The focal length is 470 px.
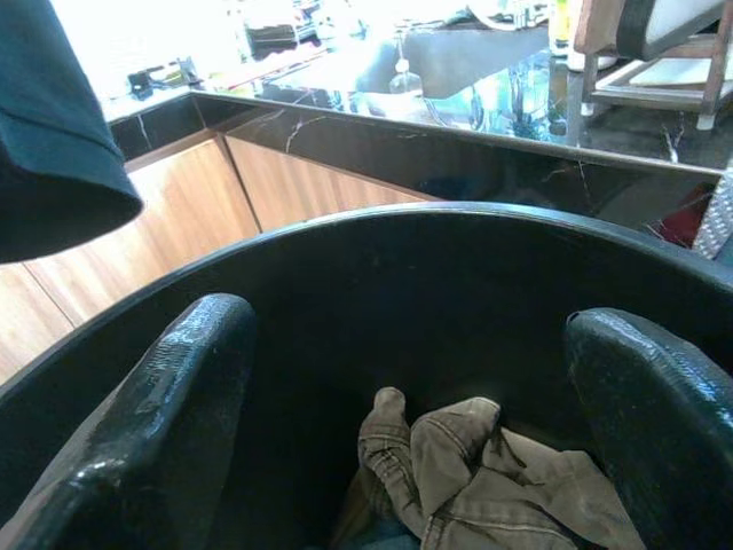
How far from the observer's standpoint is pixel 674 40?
0.384m

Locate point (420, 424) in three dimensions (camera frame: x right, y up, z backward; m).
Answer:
(0.032, -0.095, -0.298)

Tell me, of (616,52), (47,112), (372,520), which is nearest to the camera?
(47,112)

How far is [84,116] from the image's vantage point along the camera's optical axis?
18.0 centimetres

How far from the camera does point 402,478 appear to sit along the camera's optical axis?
0.285 meters

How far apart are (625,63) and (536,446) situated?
1.483 feet

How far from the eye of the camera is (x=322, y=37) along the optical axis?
4.236 ft

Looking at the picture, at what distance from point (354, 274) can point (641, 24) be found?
0.995 feet

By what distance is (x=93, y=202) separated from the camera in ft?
0.651

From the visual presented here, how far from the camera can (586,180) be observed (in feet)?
1.448

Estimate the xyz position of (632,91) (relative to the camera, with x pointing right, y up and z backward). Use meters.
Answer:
(0.263, 0.186, -0.462)

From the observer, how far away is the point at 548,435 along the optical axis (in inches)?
10.85

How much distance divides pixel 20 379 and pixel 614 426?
0.195 meters

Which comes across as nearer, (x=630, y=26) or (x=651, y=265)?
(x=651, y=265)

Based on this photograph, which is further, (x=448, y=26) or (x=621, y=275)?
(x=448, y=26)

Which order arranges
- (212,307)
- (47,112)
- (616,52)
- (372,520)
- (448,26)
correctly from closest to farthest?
(212,307) < (47,112) < (372,520) < (616,52) < (448,26)

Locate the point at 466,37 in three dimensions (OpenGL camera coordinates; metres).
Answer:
(0.217, 0.540, -1.042)

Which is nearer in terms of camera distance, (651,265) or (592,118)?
(651,265)

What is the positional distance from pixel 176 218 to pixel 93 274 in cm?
25.7

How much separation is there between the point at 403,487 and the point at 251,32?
1.485 metres

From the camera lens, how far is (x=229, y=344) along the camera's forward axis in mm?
82

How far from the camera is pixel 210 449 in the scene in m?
0.072

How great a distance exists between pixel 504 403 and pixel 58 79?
276 millimetres
